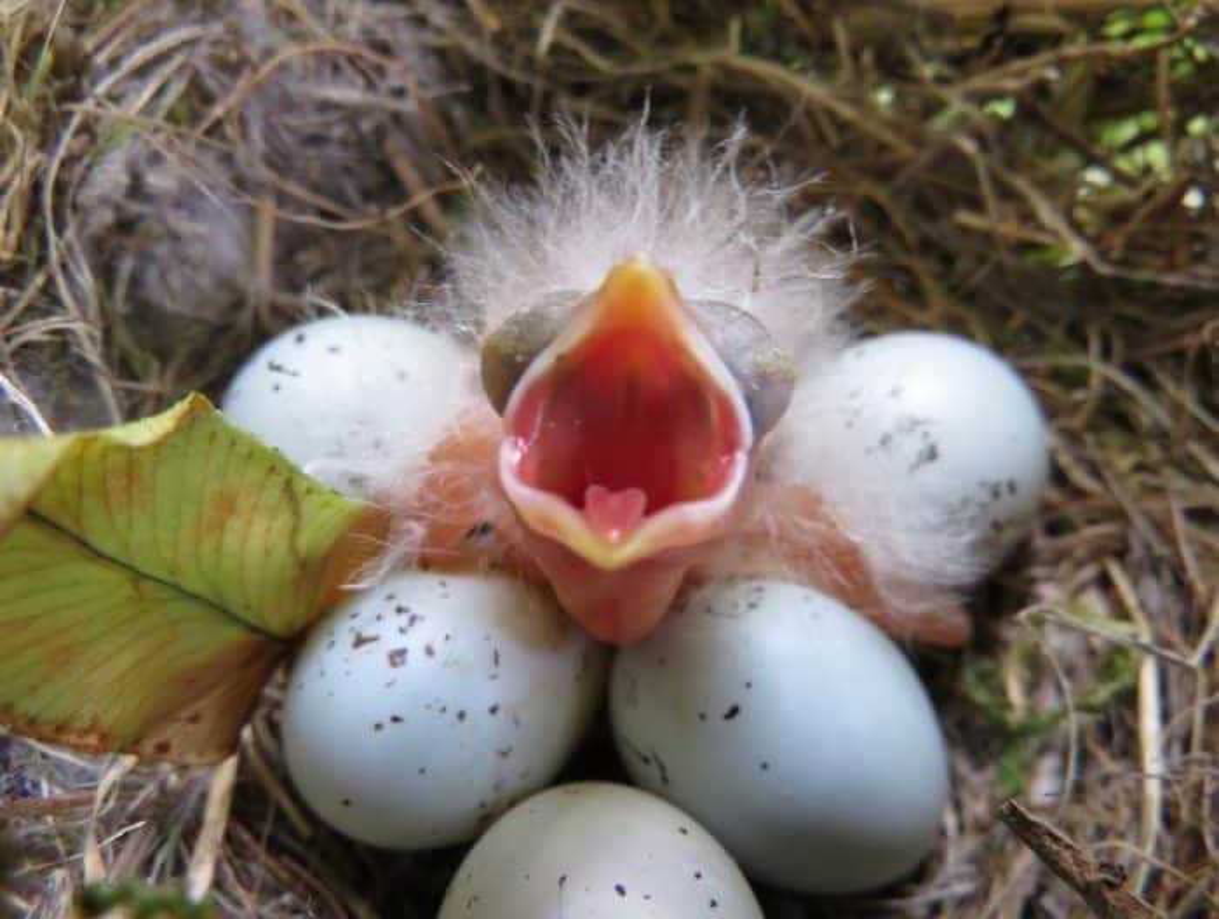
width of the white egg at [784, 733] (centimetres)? 1.5
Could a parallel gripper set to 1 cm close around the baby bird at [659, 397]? No
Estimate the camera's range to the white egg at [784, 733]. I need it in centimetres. 8.2
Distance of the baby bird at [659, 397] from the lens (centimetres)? 8.1
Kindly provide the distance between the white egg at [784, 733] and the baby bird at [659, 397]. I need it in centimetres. 1.5
